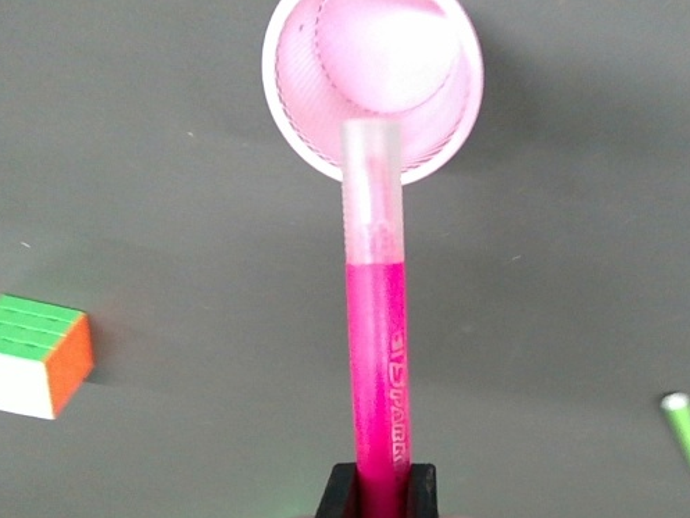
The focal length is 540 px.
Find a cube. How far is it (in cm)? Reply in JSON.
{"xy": [31, 354], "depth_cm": 37.0}
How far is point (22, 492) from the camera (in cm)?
55.6
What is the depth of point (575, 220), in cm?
36.0
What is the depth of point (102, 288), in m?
0.399
